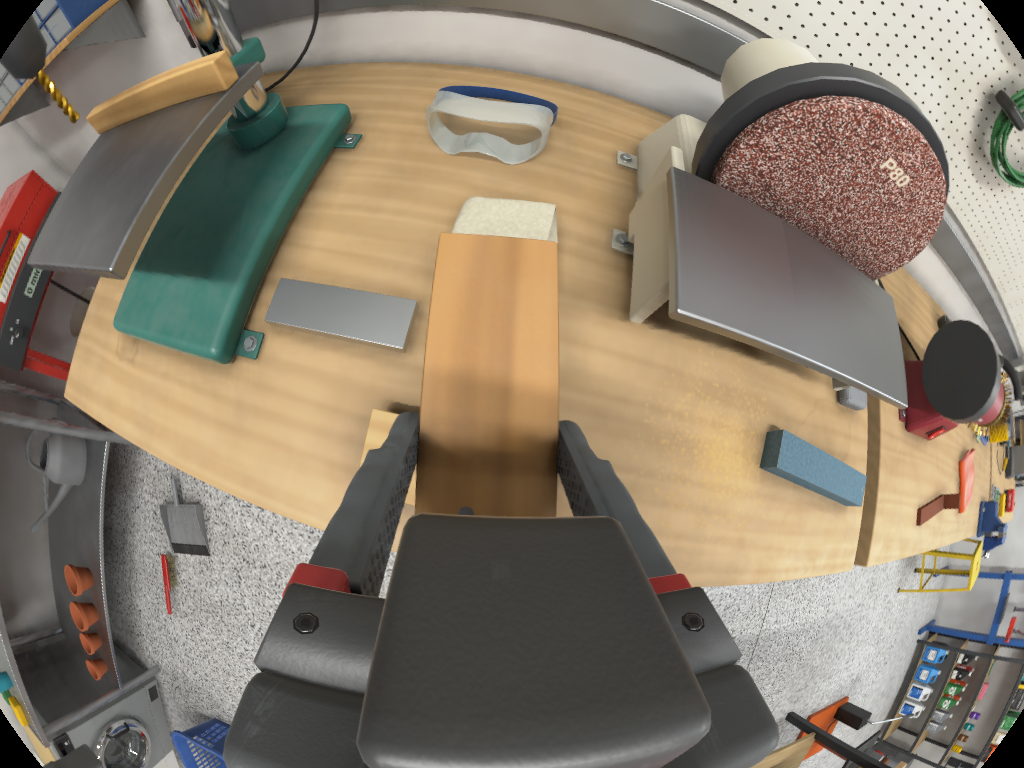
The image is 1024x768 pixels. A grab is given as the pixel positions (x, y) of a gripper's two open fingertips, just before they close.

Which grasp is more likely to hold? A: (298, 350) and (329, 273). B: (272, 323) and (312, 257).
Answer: A

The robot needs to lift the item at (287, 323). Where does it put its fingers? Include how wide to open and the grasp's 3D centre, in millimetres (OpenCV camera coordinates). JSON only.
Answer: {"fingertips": [[327, 348], [350, 283]], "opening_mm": 72, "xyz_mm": [-173, -69, 334]}

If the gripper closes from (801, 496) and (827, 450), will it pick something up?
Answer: Yes

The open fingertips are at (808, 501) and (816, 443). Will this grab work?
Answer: No

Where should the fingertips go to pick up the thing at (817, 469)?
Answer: [[817, 505], [828, 449]]

